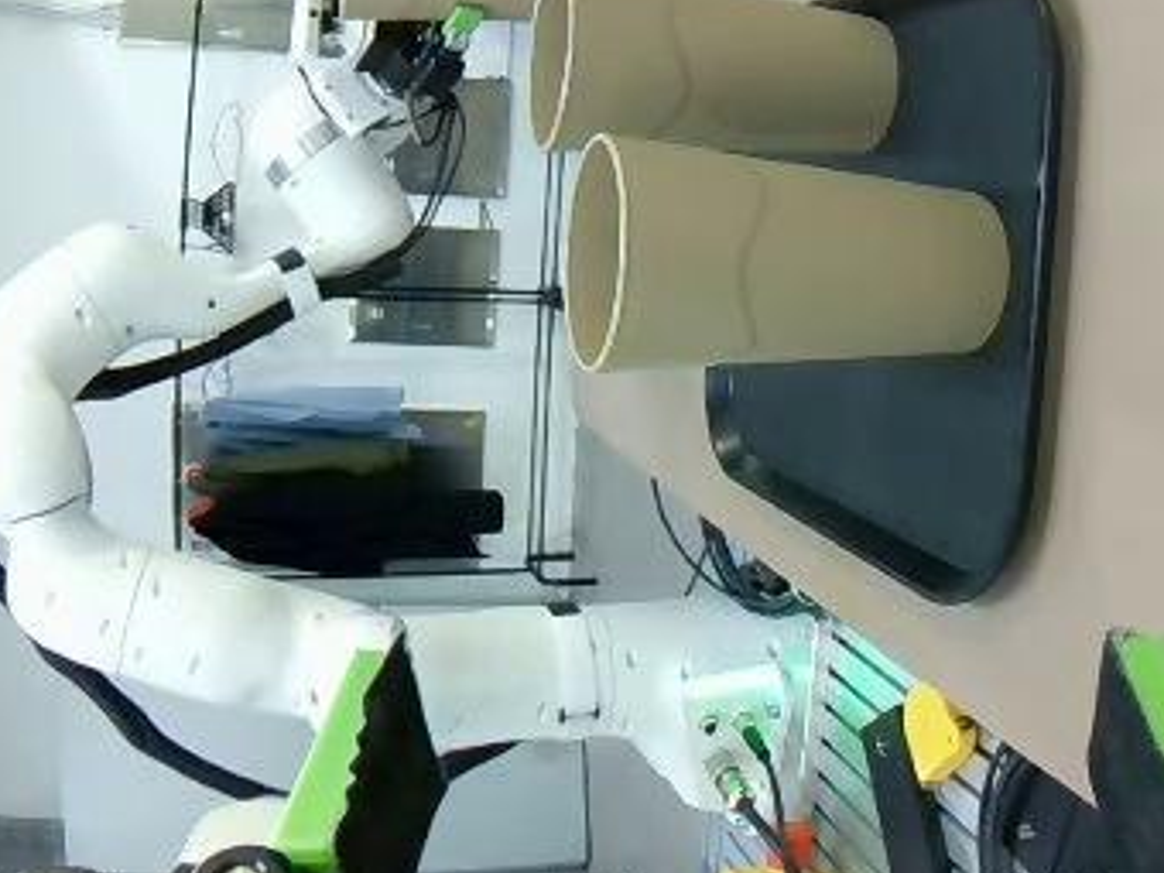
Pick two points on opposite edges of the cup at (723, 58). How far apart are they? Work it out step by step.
Real span ≈ 16.4 cm
Edges: (535, 55), (895, 62)
Span in the image = √((895 - 535)² + (62 - 55)²) = 360 px
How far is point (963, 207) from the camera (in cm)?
47.9
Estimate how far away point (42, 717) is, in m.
3.835
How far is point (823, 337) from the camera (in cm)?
45.7
